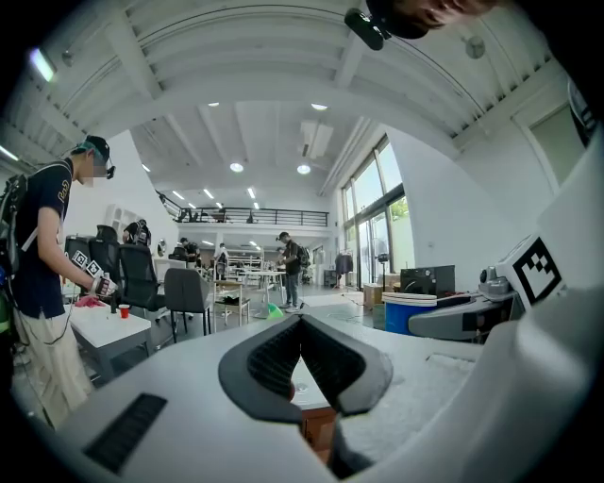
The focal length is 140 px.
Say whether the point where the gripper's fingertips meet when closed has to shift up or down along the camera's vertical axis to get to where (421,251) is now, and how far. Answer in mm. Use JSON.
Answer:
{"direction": "down", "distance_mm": 140}

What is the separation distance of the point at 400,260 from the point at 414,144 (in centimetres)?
261.4

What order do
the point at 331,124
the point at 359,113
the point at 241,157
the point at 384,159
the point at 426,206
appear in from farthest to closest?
the point at 241,157, the point at 331,124, the point at 384,159, the point at 426,206, the point at 359,113

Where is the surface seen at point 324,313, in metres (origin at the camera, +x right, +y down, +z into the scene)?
(0.453, 1.390, 2.510)

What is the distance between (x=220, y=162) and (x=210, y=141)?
1.25 metres

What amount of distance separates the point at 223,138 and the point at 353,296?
311.34 inches

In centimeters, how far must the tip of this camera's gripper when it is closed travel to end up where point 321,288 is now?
580.0

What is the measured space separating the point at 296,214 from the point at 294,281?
15.152ft

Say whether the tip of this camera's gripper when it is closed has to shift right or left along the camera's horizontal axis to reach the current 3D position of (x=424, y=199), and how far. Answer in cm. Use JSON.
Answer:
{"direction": "right", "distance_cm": 225.6}

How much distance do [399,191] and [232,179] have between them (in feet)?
22.93

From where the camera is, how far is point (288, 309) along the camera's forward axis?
258.0 cm

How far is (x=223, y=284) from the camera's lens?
1.48m

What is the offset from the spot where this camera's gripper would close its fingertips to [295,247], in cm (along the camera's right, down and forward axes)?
(-9.4, 7.7, 258.8)

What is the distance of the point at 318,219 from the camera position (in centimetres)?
685.9

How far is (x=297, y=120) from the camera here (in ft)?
13.31

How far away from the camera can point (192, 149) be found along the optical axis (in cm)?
501.2

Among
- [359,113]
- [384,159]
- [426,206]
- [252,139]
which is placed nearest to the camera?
[359,113]

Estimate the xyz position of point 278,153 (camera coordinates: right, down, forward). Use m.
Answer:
(-0.948, -3.880, 5.662)

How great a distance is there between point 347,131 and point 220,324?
6541mm

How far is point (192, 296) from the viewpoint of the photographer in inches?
41.84

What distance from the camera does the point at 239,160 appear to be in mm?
6259

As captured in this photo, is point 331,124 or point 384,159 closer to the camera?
point 384,159

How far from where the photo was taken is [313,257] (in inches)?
276.74

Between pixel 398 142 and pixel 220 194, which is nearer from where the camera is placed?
pixel 398 142

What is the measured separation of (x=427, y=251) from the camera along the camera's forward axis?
199.5 centimetres

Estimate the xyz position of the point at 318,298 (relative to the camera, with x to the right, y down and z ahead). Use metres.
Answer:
(0.505, 1.613, 3.774)

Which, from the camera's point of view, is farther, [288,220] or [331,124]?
[288,220]
